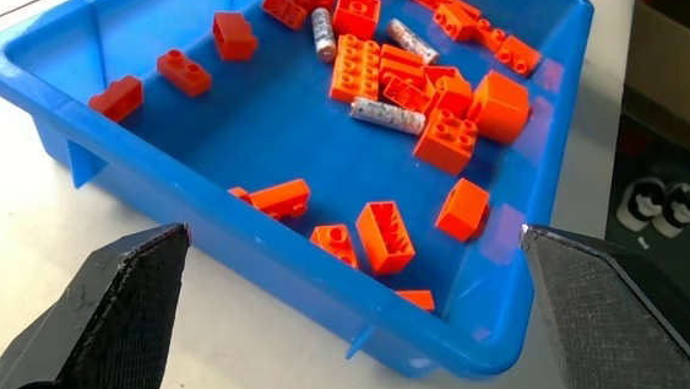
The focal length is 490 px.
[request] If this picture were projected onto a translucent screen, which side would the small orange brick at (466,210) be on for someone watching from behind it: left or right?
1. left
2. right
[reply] 1
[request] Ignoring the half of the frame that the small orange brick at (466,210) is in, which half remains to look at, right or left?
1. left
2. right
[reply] 1
